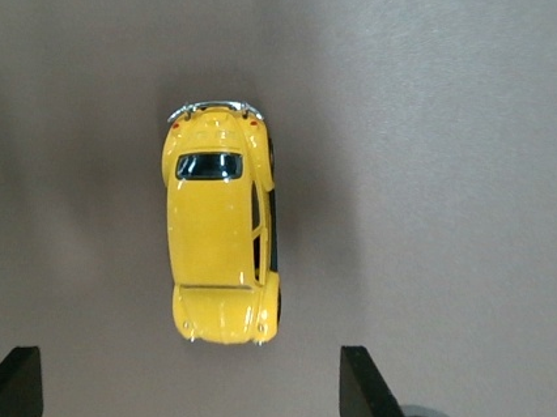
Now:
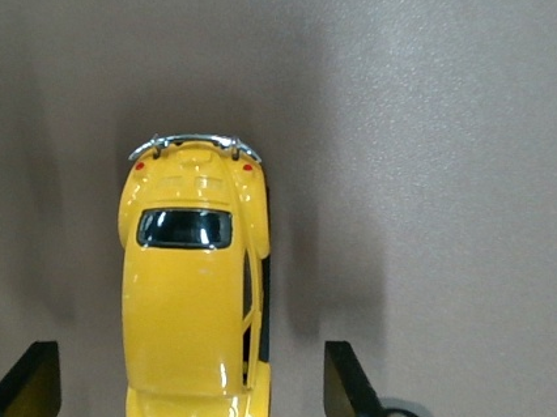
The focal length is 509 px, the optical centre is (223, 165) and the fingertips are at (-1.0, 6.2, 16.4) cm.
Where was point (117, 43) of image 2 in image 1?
[155, 37]
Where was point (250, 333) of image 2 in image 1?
[259, 242]
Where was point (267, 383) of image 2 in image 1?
[276, 287]
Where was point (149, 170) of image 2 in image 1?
[182, 129]
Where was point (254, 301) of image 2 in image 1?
[261, 218]
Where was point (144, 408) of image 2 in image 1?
[186, 304]
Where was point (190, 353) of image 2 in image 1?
[217, 258]
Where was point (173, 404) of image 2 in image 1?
[206, 301]
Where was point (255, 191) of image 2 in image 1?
[260, 139]
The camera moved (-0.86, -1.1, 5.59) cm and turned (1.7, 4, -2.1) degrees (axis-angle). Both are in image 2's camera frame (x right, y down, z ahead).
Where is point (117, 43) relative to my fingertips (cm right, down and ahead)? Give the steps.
Same point in image 1: (155, 37)
Lens distortion: small
With the camera's turn undone = (155, 37) rotated by (-1.7, -4, 2.1) degrees = (124, 49)
Shift in x = 124 - 117 = 7 px, too small to triangulate
Depth by eye: about 16.1 cm
Right of the camera = (x - centre x) * depth / focal length = (117 - 223) * 16.1 / 509 = -3.4 cm
Down from the camera = (y - centre y) * depth / focal length = (43 - 165) * 16.1 / 509 = -3.9 cm
From the fingertips = (right, down, depth) - fingertips = (-3.4, -3.9, 16.1) - (-1.0, 6.2, 16.4) = (-2.4, -10.1, -0.3) cm
Would closing now pinch that exact spot? no
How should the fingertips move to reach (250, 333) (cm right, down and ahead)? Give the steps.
Same point in image 1: (259, 242)
Lens distortion: small
With the camera's turn undone = (259, 242) rotated by (-1.7, -4, 2.1) degrees = (220, 258)
Shift in y = 258 - 333 = -75 px
Pixels from centre = 258 - 165 = 93 px
Depth = (focal length * move down - pixels from centre * move ahead) / shift = (509 * (-1.1) - 93 * 5.59) / (-75) = (-559.9 - 519.87) / (-75) = -1079.77 / (-75) = 14.4 cm
Right of the camera = (x - centre x) * depth / focal length = (250 - 223) * 14.4 / 509 = 0.8 cm
Down from the camera = (y - centre y) * depth / focal length = (333 - 165) * 14.4 / 509 = 4.8 cm
From the fingertips = (right, down, depth) - fingertips = (0.8, 4.8, 14.4) - (-1.0, 6.2, 16.4) = (1.8, -1.4, -2.0) cm
Would closing now pinch that exact spot? maybe
